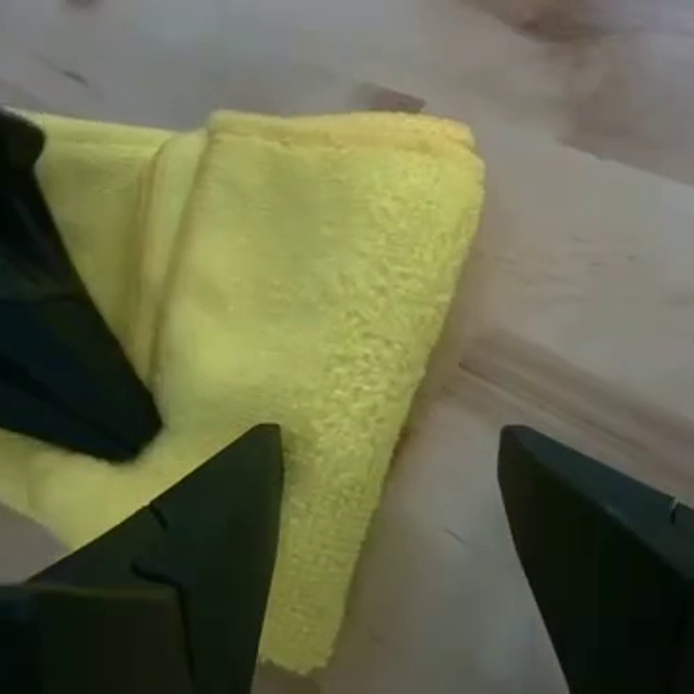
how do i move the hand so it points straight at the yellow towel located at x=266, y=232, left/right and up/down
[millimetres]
left 27, then up 33
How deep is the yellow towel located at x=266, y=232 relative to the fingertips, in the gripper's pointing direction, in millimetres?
29
